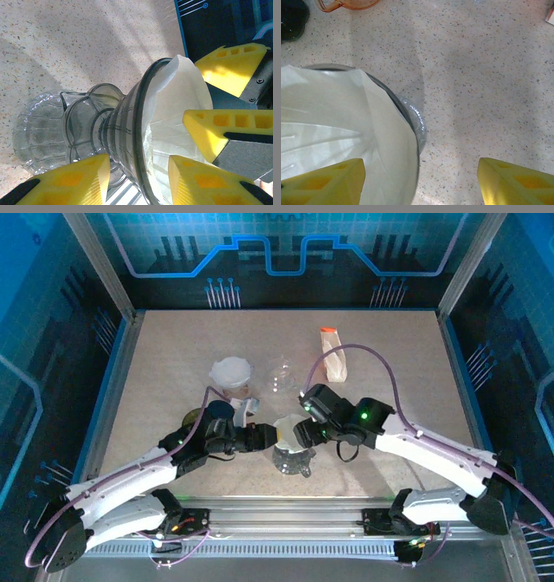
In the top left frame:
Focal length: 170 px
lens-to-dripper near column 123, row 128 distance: 9 cm.
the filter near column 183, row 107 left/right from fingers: Right: 4 cm.
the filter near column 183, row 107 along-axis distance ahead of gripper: 6 cm.
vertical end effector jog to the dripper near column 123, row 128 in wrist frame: Up: 2 cm.
